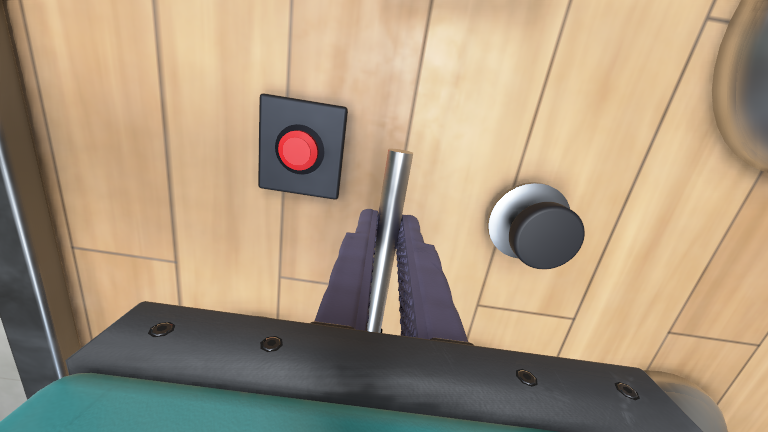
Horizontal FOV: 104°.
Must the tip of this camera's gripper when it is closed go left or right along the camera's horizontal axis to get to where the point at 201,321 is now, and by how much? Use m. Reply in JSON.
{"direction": "left", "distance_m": 0.045}

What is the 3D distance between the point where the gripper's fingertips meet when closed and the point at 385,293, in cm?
4.6

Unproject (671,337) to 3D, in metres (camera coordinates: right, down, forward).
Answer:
(0.387, 0.164, 0.410)

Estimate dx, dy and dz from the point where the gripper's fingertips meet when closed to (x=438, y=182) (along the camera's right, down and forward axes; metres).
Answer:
(0.059, -0.046, 0.136)

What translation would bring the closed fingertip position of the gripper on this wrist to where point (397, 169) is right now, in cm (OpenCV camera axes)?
(0.6, -3.6, -2.8)

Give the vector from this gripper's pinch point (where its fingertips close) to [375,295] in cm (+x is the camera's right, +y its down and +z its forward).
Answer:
(-0.8, 4.6, 0.2)

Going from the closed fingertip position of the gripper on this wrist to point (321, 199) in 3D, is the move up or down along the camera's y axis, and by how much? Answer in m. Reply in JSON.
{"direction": "up", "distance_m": 0.028}

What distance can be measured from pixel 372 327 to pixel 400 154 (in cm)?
12.5

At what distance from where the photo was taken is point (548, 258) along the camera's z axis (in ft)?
0.990

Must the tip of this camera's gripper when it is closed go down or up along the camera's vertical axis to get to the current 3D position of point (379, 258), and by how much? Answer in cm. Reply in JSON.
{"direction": "down", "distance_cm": 2.0}

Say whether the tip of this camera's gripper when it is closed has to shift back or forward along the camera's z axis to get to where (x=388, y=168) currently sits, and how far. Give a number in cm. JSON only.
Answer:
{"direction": "back", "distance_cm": 2.5}

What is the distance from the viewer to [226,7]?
291mm

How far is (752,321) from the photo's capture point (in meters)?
0.399

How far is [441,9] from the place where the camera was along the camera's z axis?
0.288 metres

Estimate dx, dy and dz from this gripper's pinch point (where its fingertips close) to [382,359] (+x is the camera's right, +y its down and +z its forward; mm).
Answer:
(-3, 24, -140)

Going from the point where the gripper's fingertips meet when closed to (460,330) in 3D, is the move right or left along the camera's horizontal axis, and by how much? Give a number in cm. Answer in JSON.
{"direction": "right", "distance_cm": 2.3}

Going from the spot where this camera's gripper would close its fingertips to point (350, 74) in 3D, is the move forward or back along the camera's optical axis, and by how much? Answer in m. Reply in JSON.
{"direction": "forward", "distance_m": 0.100}

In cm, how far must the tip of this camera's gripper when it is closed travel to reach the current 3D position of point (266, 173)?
18.6
